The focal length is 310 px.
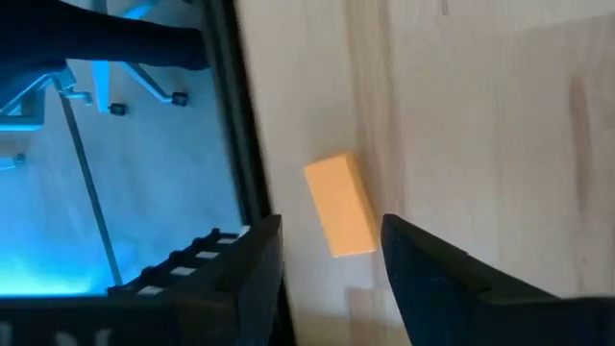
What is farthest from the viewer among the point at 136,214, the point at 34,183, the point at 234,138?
the point at 34,183

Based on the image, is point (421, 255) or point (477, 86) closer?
point (421, 255)

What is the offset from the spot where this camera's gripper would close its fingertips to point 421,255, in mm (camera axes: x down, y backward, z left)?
(2, 29, -19)

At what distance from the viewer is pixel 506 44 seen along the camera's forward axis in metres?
0.15

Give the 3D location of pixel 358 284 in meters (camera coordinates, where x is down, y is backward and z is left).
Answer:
(0.078, -0.217, -0.037)

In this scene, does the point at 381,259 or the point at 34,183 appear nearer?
the point at 381,259

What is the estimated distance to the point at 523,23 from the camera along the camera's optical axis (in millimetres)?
141

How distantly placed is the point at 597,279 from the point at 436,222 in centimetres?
7.8

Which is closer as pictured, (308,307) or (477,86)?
(477,86)

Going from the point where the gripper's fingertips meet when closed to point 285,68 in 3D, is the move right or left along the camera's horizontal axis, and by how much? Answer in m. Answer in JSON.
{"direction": "left", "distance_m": 0.024}

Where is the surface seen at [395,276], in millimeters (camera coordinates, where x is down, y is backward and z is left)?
(33, -100, -29)

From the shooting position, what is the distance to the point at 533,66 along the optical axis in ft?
0.47

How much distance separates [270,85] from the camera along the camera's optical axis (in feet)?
0.68

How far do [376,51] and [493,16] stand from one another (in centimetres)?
5.7

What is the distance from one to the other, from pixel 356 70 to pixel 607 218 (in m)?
0.14

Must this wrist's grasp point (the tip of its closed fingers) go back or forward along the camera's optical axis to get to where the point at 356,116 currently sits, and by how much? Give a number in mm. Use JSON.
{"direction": "forward", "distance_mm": 78}

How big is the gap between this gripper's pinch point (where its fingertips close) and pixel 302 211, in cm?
11.4

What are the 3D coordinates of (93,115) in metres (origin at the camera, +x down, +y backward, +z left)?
(-0.230, -1.209, 0.838)

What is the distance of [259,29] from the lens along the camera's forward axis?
20.0 cm

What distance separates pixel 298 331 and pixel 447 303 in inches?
8.46

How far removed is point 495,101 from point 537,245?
7.9 cm

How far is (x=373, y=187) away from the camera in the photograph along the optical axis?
7.62 inches

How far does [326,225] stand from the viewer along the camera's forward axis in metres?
0.21

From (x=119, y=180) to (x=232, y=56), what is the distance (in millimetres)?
1254

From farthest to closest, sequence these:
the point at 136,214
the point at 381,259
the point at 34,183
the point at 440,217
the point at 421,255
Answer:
the point at 34,183 > the point at 136,214 > the point at 381,259 > the point at 440,217 > the point at 421,255

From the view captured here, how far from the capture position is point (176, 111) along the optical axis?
1.03 meters

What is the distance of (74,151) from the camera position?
1.27 meters
